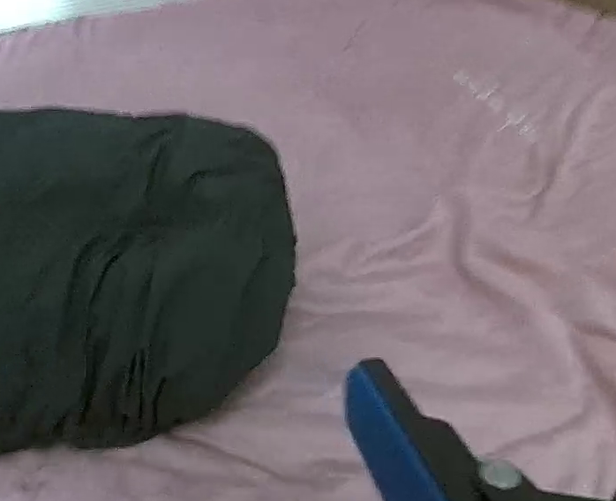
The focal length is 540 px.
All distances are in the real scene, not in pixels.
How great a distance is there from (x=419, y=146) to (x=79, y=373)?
523 mm

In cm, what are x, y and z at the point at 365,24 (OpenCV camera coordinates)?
(12.6, -41.9, 98.2)

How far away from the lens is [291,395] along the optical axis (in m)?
0.407

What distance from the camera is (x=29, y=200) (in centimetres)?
35.1

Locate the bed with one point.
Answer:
[568,257]

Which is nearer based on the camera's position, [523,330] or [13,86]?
[523,330]

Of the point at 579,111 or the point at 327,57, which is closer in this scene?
the point at 579,111

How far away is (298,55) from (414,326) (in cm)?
62.0

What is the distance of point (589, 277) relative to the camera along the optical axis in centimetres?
49.9

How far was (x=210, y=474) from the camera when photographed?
350 mm

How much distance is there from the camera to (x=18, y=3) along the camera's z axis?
125.0 cm

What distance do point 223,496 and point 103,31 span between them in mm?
1048

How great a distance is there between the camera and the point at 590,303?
45.9cm

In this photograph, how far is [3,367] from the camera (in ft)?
1.019

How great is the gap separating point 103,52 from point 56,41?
0.572ft

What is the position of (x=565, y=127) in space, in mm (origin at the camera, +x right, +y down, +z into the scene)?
(363, -157, 688)

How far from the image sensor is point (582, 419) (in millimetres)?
384

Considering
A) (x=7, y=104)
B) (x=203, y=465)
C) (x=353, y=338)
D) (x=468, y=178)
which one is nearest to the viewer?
(x=203, y=465)
